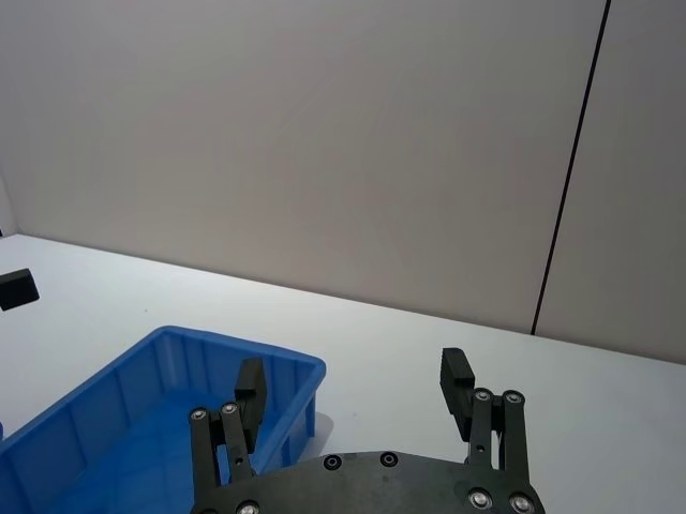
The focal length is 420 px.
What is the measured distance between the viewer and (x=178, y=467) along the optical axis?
346mm

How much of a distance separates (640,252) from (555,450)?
25.2 centimetres

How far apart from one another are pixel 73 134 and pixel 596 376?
0.855m

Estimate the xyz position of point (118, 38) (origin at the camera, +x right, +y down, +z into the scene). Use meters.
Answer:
(-0.327, -0.323, 0.614)

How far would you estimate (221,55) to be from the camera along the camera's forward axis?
1.875 ft

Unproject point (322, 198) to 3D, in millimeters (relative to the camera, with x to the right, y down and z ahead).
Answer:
(-27, -83, 595)

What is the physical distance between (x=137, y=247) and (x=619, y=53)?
2.471 ft

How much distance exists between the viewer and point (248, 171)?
2.036 feet

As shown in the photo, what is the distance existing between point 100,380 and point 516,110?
491 millimetres

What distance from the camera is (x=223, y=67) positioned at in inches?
22.73

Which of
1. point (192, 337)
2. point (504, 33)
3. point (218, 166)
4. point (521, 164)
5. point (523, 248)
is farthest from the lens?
point (218, 166)

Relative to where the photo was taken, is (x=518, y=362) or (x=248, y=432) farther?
(x=518, y=362)

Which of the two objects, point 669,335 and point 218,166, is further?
point 218,166

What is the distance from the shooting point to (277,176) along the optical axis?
0.607 m

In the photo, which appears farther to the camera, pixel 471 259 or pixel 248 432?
pixel 471 259

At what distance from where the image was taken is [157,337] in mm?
404

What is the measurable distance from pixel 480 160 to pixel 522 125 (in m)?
0.058

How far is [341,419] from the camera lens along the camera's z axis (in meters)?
0.402

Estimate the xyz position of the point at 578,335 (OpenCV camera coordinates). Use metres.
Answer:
(0.302, 0.100, 0.535)

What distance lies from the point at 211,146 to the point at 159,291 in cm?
23.5

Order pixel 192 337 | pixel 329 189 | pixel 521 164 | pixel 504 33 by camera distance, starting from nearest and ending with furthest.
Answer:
pixel 192 337
pixel 504 33
pixel 521 164
pixel 329 189

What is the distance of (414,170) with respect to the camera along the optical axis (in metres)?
0.536

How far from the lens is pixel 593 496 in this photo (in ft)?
1.090
